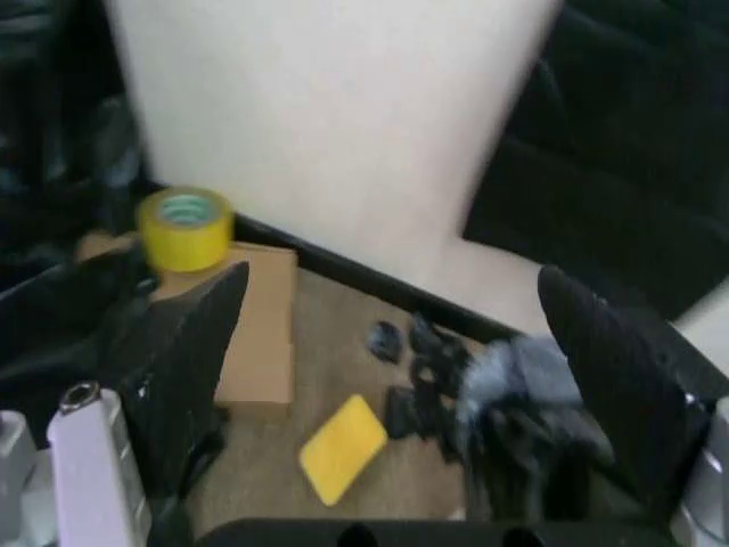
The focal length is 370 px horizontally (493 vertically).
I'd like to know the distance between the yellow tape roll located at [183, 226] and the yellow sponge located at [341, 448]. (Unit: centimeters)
About 32.2 cm, straight-line.

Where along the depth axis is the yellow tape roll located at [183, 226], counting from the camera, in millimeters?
Somewhere near 519 mm.

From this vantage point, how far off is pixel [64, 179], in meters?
Pixel [64, 179] sits about 0.452 m away.

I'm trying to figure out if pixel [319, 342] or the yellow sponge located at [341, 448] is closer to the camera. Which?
It's the yellow sponge located at [341, 448].

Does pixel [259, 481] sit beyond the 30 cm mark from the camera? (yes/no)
Yes

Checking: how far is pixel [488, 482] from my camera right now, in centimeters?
Its depth is about 32.4 cm.

